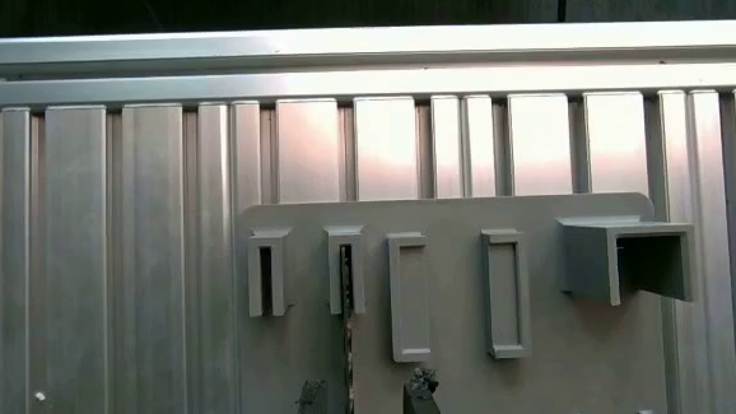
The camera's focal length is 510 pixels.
Quick check: width of the grey holder block seen at (504, 251)? Answer in mm. Format: JSON Answer: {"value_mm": 20}
What is the distance between the camera and the grey holder block seen at (504, 251)? Answer in mm. Format: JSON Answer: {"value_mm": 240}
Along whichever side is longest, how long is the grey holder block seen at (504, 251)? Answer in mm. Format: JSON Answer: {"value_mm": 59}
